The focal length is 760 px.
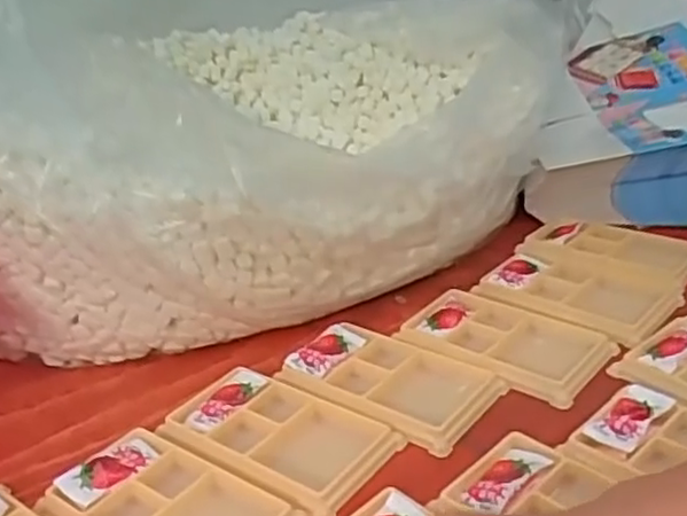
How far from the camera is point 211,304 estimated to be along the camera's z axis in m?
0.525

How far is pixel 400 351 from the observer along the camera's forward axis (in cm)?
52.4

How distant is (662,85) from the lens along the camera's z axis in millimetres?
777

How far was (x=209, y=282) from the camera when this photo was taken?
0.518m

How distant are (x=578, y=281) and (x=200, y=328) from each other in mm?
284

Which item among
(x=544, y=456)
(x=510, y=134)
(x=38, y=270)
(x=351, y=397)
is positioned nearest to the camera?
(x=544, y=456)

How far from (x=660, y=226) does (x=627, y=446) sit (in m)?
0.298

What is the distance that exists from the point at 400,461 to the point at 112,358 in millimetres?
230

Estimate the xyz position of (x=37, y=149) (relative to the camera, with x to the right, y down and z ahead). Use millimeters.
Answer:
(-201, -71, 509)

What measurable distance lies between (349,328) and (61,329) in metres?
0.200

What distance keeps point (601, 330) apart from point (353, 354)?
6.72 inches

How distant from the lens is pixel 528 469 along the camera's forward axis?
0.403 m

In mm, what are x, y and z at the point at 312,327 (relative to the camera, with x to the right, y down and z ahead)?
(-23, 51, 560)

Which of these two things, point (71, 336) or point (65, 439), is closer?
point (65, 439)

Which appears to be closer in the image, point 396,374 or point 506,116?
point 396,374

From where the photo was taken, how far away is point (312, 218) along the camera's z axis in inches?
20.37

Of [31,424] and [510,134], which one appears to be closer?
[31,424]

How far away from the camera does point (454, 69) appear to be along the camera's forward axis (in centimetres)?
67.7

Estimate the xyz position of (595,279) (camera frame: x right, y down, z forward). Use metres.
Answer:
(0.193, 0.016, 0.583)

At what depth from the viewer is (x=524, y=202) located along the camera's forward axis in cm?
69.0

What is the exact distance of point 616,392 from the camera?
0.460 meters

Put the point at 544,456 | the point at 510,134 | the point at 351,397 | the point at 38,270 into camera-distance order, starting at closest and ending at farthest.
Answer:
the point at 544,456 < the point at 351,397 < the point at 38,270 < the point at 510,134
